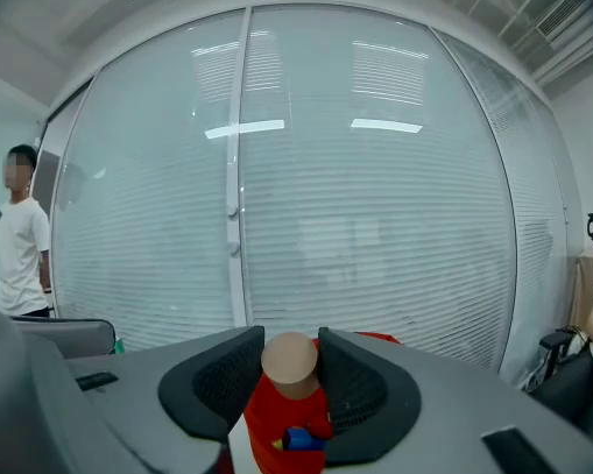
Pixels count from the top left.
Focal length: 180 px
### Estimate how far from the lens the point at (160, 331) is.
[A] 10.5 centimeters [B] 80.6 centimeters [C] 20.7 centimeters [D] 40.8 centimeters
[D] 40.8 centimeters

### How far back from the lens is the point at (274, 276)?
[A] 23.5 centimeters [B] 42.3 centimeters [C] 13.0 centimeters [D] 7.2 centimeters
[B] 42.3 centimeters

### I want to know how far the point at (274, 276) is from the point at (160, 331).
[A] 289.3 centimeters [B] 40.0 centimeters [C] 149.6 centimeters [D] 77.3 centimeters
[B] 40.0 centimeters

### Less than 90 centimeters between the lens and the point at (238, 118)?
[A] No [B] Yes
[B] Yes

